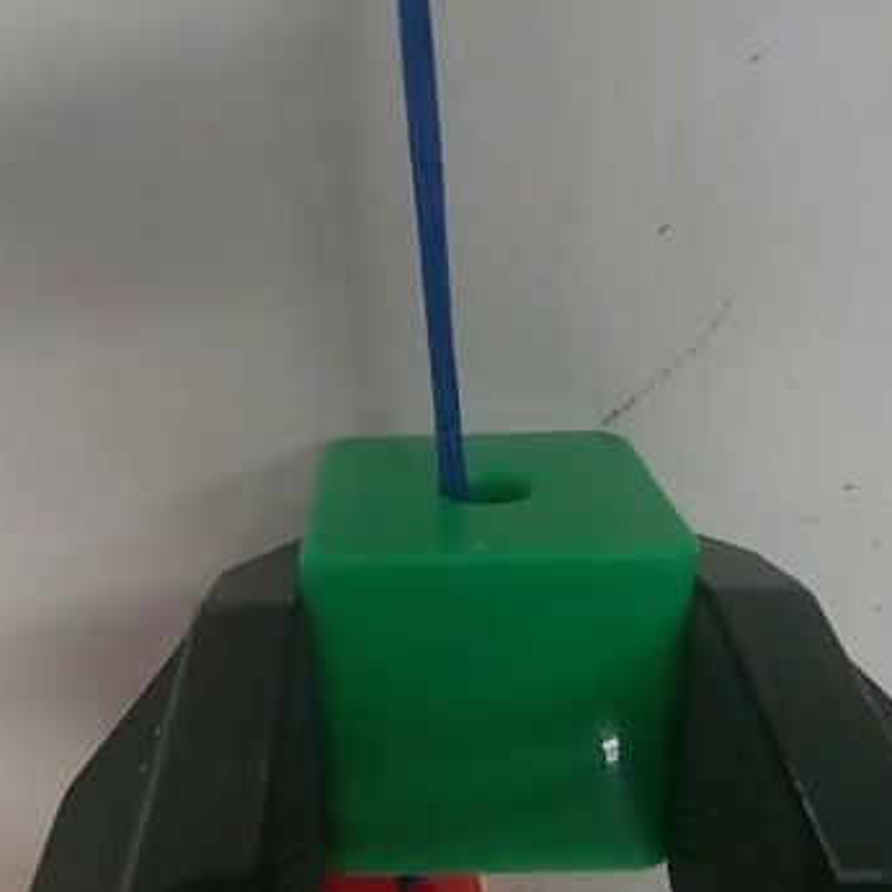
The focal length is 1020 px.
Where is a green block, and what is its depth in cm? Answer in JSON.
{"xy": [498, 632], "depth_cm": 7.7}
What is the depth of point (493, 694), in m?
0.08
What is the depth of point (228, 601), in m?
0.08
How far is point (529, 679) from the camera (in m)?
0.08
